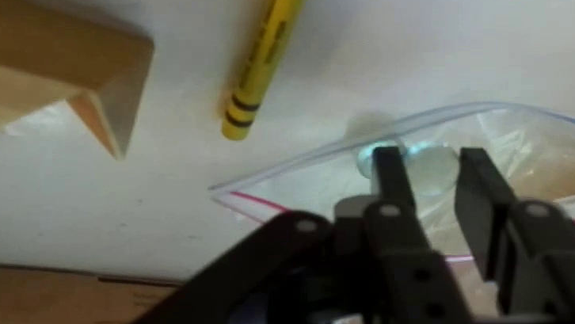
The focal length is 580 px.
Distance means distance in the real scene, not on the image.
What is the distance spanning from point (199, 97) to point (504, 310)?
92mm

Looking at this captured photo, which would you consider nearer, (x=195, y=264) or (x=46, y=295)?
(x=46, y=295)

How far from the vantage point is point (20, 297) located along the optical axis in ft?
0.62

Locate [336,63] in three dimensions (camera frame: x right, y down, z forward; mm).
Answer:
(14, -27, 159)

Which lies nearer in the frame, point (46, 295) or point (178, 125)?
point (178, 125)

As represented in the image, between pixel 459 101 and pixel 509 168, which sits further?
pixel 509 168

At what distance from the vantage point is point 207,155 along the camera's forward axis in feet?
0.58

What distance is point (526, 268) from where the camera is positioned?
0.367 ft

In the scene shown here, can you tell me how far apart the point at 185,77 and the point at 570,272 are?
0.10m

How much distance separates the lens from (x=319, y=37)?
0.15 meters

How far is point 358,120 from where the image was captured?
0.18 m

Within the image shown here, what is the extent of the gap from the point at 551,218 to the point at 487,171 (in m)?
0.03

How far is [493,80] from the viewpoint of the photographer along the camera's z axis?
0.598 ft

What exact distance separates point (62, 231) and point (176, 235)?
3.7cm

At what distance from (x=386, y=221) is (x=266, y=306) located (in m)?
0.03

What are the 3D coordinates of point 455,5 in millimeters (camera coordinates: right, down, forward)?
(45, -42, 152)

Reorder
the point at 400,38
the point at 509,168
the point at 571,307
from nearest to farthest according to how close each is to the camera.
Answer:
the point at 571,307 → the point at 400,38 → the point at 509,168

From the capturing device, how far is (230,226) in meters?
0.21

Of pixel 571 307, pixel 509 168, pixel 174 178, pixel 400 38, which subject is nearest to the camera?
pixel 571 307

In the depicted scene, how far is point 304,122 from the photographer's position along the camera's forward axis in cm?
17.5

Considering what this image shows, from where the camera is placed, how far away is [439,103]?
18.5 cm

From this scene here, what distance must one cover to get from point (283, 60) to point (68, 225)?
0.291 feet

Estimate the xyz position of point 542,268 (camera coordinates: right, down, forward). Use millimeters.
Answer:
(45, 19, 102)
